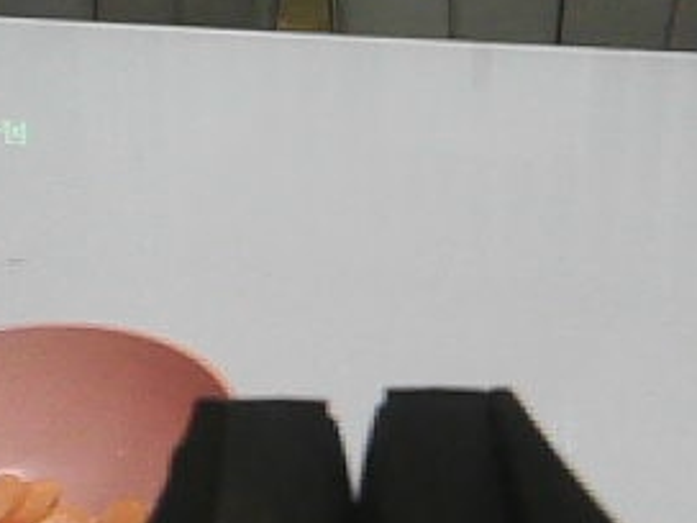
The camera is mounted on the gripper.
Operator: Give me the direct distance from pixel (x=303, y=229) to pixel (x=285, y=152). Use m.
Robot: Approximately 0.104 metres.
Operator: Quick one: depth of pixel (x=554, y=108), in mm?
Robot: It's about 787 millimetres away.
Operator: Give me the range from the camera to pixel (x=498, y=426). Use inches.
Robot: Around 4.2 inches.
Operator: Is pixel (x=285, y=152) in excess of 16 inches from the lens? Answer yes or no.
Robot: Yes
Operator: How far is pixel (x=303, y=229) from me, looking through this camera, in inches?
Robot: 24.6 inches from the camera.
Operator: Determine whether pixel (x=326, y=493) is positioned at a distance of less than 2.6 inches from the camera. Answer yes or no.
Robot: No
